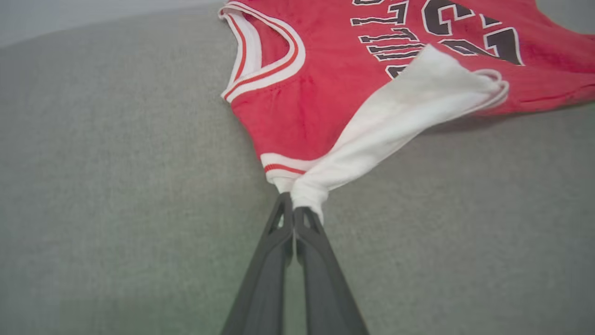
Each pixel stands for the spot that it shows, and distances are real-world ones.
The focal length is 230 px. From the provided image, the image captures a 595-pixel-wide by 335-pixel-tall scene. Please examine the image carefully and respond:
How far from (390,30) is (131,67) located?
268 millimetres

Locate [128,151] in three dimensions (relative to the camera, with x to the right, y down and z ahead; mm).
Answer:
(-131, -8, 173)

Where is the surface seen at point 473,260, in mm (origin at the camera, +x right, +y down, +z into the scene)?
(111, 62, 140)

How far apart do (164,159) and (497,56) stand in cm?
31.1

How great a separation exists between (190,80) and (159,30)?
11.9cm

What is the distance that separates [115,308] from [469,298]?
20.8 centimetres

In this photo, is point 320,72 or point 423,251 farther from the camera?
point 320,72

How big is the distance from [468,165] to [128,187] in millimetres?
246

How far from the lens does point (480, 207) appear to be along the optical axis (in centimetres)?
15.2

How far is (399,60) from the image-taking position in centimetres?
20.1

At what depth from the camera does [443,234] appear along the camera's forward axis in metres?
0.145

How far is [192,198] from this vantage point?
15.4 cm

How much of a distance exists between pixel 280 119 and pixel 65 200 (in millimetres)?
164

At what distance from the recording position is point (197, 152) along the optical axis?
171 mm

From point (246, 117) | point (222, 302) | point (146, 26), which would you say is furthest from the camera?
point (146, 26)

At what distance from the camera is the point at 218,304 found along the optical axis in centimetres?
12.8

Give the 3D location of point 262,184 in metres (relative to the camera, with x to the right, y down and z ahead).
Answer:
(-0.024, 0.016, 0.159)

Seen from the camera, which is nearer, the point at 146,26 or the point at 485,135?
the point at 485,135

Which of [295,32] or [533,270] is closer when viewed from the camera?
[533,270]

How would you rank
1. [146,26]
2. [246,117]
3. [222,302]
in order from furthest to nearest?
[146,26] → [246,117] → [222,302]

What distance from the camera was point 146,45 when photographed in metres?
0.250

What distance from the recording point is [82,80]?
0.735ft

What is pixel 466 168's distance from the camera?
164mm
